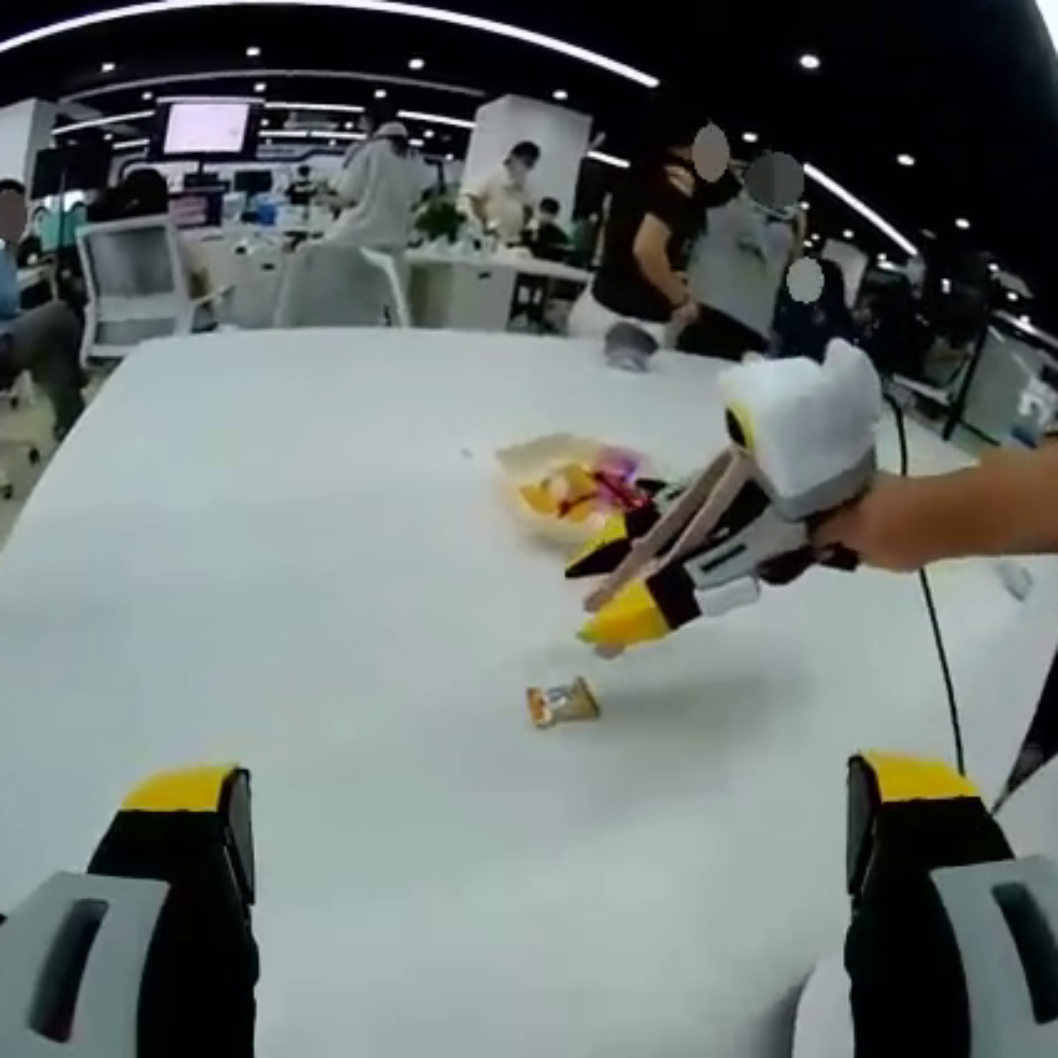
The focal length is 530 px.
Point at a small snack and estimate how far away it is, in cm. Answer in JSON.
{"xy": [561, 705], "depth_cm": 30.6}
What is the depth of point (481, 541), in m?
0.446
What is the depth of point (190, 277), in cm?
137.4
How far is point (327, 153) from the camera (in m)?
4.681
